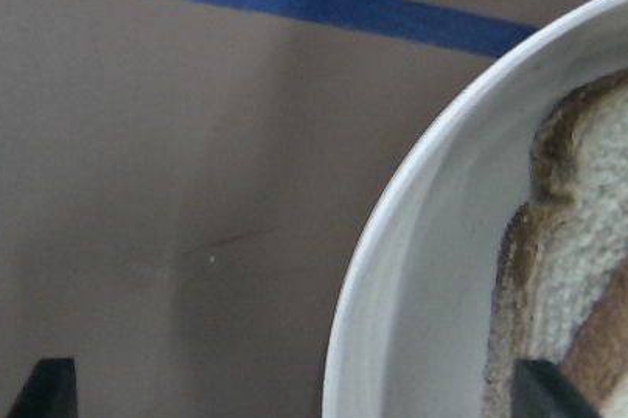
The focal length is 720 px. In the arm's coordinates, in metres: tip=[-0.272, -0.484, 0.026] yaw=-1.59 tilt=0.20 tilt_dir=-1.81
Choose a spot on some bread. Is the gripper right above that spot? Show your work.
Bread: pixel (596, 296)
Spot straight below the gripper: (258, 322)
Error right in the image: about 0.078 m
Error up in the image: about 0.009 m
Image right, in the arm's axes = (cos(yaw), sin(yaw)) = (cos(-1.59), sin(-1.59)) = (-0.019, -1.000)
Image up, in the arm's axes = (-sin(yaw), cos(yaw)) = (1.000, -0.019)
Move = error right * image right + error up * image up = 0.078 * (-0.019, -1.000) + 0.009 * (1.000, -0.019) = (0.008, -0.078) m
New position = tip + move = (-0.272, -0.484) + (0.008, -0.078) = (-0.264, -0.562) m
Distance to move = sqrt(0.008^2 + (-0.078)^2) = 0.078 m
Lined up (within 0.02 m)? 0.078 >= 0.02, so no
